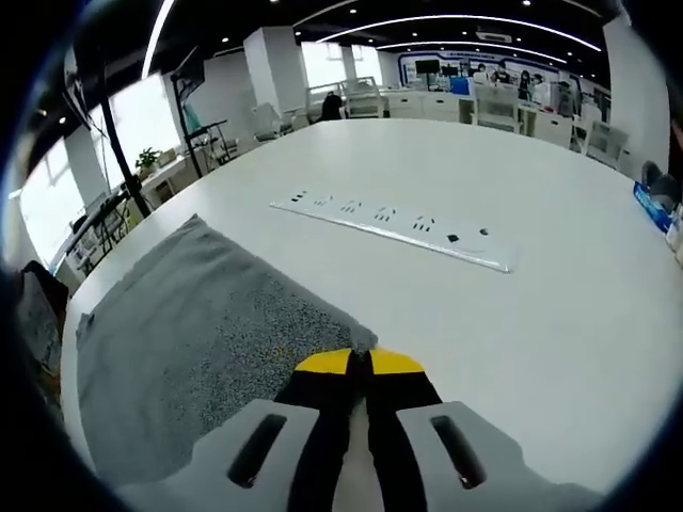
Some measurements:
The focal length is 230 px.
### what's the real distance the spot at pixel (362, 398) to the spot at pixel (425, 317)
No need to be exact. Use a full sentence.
In the real scene, the spot at pixel (362, 398) and the spot at pixel (425, 317) are separated by 7 centimetres, point to point.

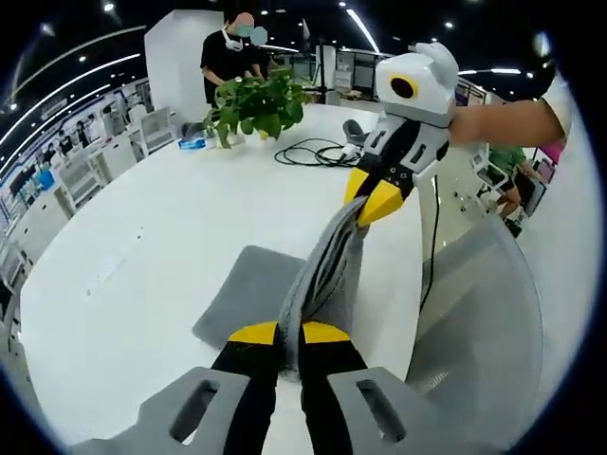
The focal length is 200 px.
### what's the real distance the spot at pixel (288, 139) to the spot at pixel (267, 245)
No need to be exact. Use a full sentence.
In the real scene, the spot at pixel (288, 139) and the spot at pixel (267, 245) are separated by 57 centimetres, point to point.

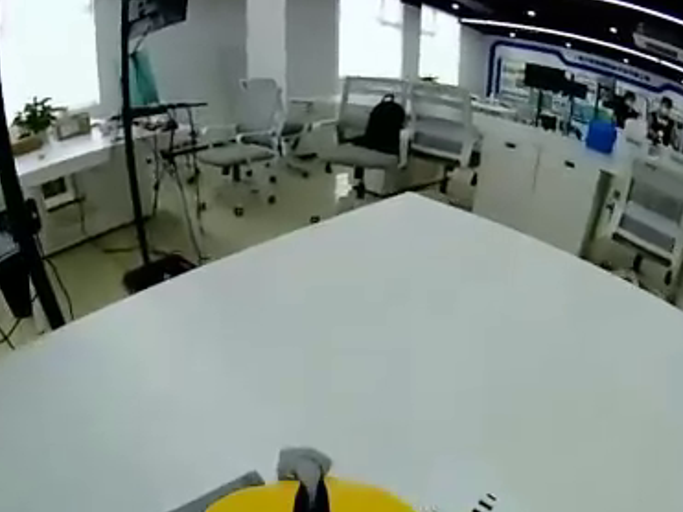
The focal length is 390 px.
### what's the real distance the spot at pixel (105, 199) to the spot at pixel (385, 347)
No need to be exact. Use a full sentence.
In the real scene, the spot at pixel (105, 199) and the spot at pixel (385, 347) are separated by 265 centimetres, point to point.

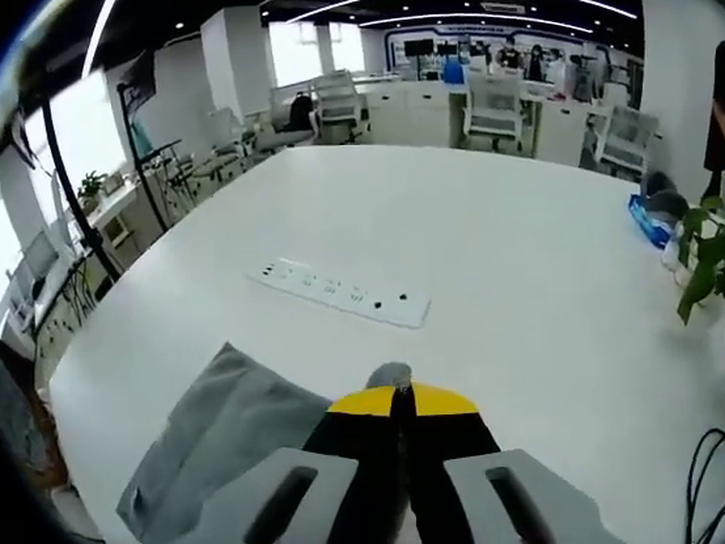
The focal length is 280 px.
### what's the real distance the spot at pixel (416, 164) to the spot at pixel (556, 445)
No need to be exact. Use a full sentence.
In the real scene, the spot at pixel (416, 164) and the spot at pixel (556, 445) are separated by 67 centimetres, point to point.

